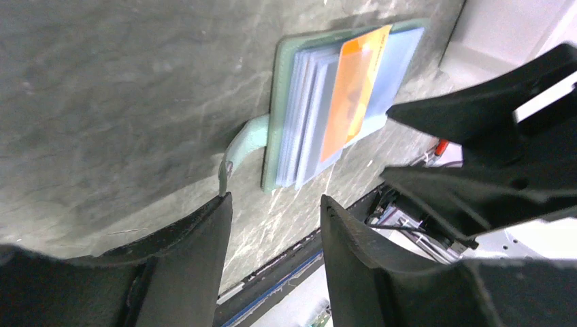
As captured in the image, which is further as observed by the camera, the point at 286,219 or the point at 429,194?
the point at 286,219

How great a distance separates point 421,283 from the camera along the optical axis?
0.144 ft

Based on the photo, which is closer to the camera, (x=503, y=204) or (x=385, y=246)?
(x=385, y=246)

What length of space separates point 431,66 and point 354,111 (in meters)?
0.173

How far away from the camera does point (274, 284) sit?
1.157ft

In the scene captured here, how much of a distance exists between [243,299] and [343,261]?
249 millimetres

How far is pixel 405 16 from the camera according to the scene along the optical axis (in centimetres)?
21.7

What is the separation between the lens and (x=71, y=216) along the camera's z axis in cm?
11.4

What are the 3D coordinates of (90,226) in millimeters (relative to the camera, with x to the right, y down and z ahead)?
(-84, 26, 123)

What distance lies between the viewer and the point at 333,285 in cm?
10.7

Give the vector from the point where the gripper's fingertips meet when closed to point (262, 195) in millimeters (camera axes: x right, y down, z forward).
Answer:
(-12, 5, 64)

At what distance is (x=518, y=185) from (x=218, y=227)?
0.560ft

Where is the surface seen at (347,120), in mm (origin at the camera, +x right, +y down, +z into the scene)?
(42, -32, 206)

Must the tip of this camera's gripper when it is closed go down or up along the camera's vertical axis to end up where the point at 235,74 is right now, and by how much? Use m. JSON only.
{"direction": "up", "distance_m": 0.059}

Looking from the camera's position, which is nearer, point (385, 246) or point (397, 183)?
point (385, 246)

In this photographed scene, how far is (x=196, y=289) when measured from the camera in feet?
0.306

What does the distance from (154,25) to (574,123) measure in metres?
0.237

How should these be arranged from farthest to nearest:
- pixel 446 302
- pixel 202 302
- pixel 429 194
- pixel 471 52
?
pixel 471 52, pixel 429 194, pixel 202 302, pixel 446 302

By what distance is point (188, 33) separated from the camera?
0.107 meters

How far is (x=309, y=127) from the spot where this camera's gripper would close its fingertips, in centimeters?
5.0

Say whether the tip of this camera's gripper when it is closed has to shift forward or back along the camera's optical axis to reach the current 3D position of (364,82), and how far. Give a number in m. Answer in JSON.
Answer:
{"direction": "forward", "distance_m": 0.046}

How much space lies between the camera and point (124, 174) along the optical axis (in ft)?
0.397

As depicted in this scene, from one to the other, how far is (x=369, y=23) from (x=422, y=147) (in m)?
0.397

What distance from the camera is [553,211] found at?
6.46 inches

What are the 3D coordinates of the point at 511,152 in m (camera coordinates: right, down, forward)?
(0.162, -0.009, 0.211)

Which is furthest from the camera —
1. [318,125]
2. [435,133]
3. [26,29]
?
[435,133]

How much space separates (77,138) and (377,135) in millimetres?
277
